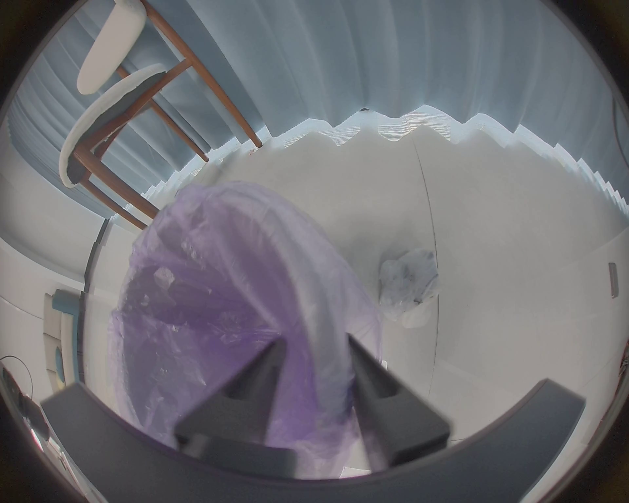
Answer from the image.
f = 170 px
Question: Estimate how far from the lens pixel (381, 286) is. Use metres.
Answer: 0.272 m

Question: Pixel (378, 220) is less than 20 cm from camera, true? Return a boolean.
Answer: false

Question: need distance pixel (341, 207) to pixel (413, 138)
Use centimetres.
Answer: 30.7 cm

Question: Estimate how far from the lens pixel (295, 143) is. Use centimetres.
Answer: 50.2 cm

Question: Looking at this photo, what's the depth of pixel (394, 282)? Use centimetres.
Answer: 22.9 cm

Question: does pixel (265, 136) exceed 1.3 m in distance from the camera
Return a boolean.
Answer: false

